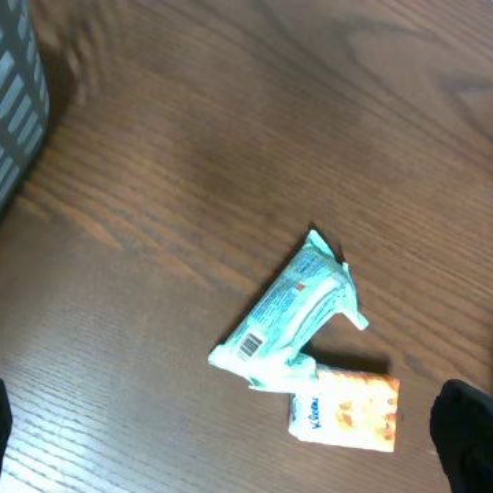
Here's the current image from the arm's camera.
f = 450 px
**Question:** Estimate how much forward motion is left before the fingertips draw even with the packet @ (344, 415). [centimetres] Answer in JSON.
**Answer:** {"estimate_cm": 16.1}

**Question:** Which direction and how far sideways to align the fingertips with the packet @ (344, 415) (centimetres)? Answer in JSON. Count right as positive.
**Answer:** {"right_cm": 9.1}

